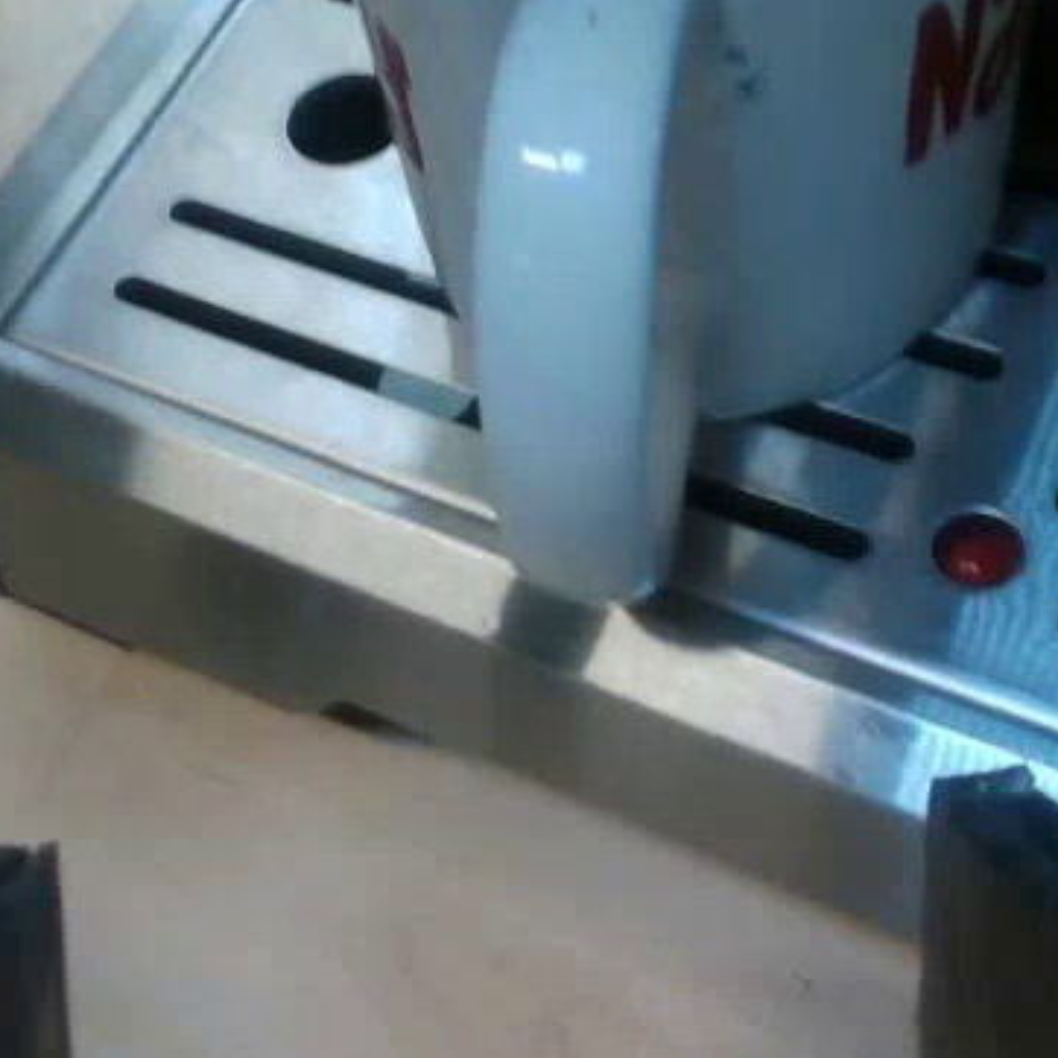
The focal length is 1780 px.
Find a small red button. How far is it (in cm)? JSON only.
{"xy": [977, 542], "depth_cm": 22.3}
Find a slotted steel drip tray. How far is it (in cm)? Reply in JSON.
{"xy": [185, 407], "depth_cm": 25.1}
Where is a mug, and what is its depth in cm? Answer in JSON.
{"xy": [699, 51], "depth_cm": 16.7}
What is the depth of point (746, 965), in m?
0.26
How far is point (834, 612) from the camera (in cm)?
22.0
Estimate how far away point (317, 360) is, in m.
0.25
